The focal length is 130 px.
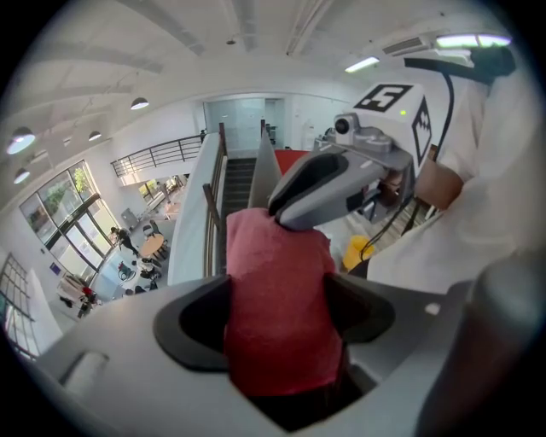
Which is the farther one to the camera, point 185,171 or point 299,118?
point 185,171

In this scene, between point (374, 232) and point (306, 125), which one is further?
point (306, 125)

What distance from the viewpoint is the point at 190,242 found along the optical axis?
1849 mm

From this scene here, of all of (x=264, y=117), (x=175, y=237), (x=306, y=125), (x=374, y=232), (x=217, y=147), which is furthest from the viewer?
(x=264, y=117)

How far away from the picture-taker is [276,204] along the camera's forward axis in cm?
13.0

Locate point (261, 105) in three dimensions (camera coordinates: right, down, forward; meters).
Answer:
(-0.428, -3.932, 3.843)

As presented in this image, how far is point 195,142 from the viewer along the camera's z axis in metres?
3.29

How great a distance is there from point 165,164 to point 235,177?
2648mm

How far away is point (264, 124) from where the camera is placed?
10.232 feet

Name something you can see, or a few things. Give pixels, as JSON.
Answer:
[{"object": "cloth", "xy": [278, 298]}]

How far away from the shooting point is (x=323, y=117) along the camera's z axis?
10.484ft

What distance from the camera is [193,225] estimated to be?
196.2cm

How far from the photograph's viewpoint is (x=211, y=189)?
2487mm

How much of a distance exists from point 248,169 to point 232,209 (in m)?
1.30

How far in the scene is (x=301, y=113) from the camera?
315.9 centimetres

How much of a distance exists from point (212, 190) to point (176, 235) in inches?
51.19

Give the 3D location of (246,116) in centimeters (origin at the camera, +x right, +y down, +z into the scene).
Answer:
(-99.9, -357.3, 401.5)

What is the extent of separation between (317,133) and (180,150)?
4.34 m
